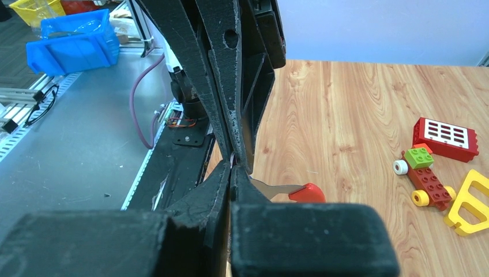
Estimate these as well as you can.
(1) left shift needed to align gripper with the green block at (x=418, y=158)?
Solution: no
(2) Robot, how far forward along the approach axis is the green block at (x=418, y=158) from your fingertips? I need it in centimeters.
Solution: 17.0 cm or so.
